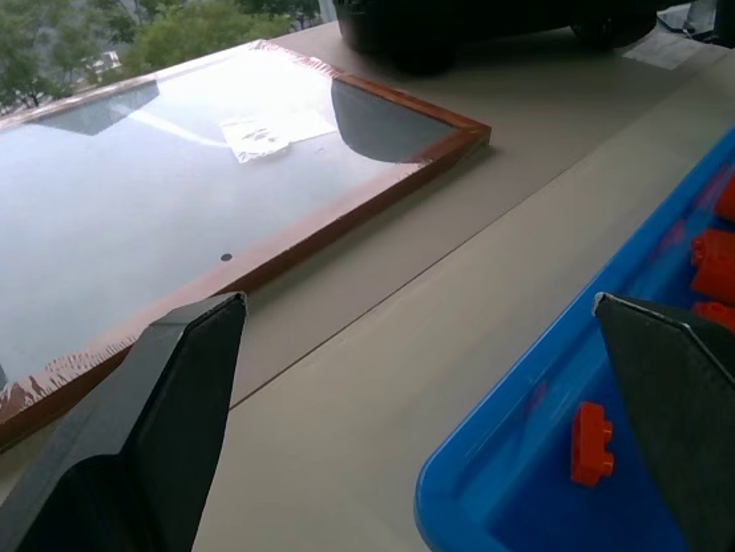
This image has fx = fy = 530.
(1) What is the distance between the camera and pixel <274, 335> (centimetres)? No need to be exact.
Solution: Roughly 26 cm.
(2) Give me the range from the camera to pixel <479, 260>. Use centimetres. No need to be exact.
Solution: Depth: 30 cm.
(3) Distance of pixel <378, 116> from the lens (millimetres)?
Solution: Looks like 424 mm.
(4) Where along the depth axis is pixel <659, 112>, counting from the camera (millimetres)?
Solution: Close to 451 mm.
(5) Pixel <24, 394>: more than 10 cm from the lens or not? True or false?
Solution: True
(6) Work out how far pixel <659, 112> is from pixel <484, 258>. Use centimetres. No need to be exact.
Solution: Somewhere around 27 cm.
